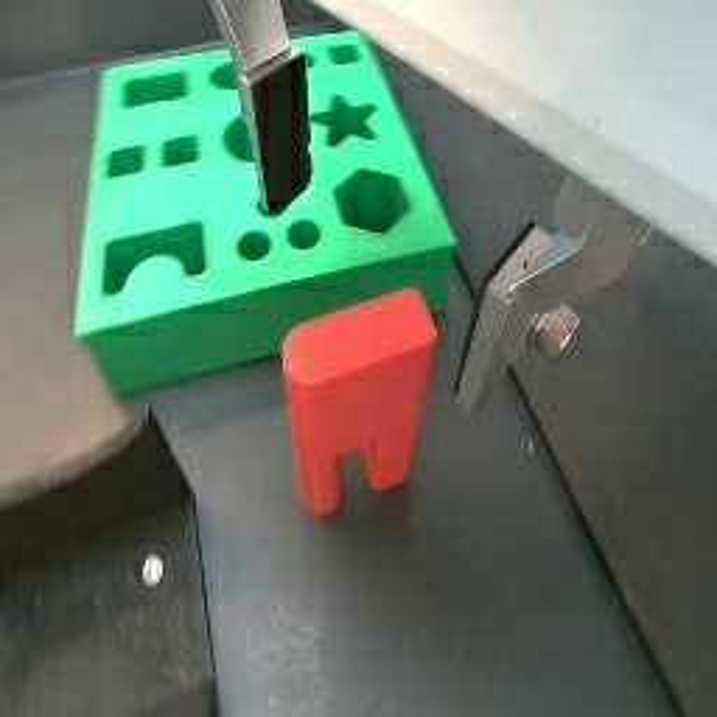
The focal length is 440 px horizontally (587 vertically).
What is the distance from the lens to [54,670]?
0.205m

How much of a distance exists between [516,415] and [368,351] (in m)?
0.147

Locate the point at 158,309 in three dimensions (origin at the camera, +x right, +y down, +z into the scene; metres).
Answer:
(-0.110, -0.021, 0.249)

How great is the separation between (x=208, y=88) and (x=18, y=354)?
0.209m

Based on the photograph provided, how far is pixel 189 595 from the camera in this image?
0.726ft

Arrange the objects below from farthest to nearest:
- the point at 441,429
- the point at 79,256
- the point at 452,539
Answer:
the point at 79,256
the point at 441,429
the point at 452,539

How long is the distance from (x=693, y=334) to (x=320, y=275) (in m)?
0.198

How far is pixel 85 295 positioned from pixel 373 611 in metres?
0.212

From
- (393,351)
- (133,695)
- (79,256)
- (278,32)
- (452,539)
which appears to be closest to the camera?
(278,32)

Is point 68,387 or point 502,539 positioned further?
point 68,387

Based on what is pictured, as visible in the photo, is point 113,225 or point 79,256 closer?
point 113,225

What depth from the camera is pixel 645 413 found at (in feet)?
0.744

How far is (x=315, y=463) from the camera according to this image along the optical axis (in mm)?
208

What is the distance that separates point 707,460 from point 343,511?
181mm

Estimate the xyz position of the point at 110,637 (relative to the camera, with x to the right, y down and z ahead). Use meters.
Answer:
(-0.117, 0.102, 0.212)

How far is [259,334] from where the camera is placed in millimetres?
281

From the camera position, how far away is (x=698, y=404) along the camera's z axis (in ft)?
0.693

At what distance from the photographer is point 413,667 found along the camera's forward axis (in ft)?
0.700

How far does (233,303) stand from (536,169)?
21.1cm

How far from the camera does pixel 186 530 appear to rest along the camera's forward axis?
0.236m

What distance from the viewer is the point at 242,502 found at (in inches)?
9.86

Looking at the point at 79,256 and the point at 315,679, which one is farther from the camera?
the point at 79,256

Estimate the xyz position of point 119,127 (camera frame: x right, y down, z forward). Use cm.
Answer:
(-17.7, -13.3, 33.2)
